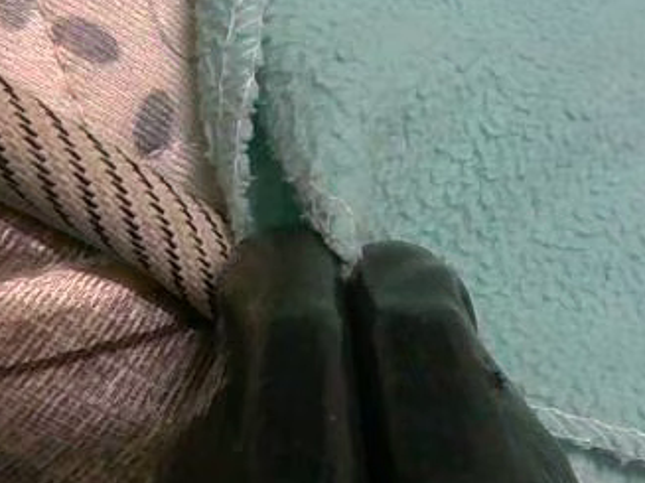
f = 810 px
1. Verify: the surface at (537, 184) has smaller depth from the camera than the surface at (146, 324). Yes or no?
No
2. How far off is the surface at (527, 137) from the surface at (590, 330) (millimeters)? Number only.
29
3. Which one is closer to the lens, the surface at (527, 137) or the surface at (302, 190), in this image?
surface at (302, 190)
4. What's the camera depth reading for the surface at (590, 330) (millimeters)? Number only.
113
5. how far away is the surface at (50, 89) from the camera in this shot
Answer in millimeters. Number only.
88
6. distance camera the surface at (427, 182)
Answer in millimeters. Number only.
107
